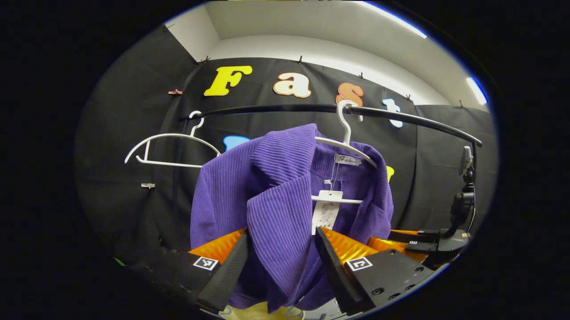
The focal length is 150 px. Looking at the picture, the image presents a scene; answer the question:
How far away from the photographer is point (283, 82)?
0.816 m

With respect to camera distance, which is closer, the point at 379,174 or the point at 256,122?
the point at 379,174

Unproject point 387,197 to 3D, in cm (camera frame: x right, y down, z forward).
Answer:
(18.5, 7.2, 20.0)

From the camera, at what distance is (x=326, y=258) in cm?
8.8

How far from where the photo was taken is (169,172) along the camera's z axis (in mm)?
604

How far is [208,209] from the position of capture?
139 mm

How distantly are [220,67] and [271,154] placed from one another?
1.230 metres

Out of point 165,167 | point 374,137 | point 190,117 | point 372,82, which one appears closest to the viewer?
point 190,117

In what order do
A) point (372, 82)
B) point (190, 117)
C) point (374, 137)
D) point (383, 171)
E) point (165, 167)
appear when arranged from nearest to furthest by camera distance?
point (383, 171)
point (190, 117)
point (165, 167)
point (374, 137)
point (372, 82)

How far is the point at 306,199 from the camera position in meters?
0.134

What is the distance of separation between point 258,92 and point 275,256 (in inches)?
36.62

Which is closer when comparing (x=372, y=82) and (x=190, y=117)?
(x=190, y=117)

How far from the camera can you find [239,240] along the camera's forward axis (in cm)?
10.6

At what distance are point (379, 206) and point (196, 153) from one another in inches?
32.07

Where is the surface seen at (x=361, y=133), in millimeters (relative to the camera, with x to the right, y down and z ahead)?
(447, -188, 722)

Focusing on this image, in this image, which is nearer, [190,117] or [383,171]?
[383,171]

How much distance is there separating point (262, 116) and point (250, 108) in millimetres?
502

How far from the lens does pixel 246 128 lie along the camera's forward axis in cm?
73.4

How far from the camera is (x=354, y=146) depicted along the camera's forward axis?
23.0 centimetres

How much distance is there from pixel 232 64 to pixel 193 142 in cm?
82.0

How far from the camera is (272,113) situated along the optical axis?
761 millimetres

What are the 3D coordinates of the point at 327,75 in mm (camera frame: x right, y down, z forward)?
(320, -742, 847)

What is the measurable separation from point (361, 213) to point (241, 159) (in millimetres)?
227
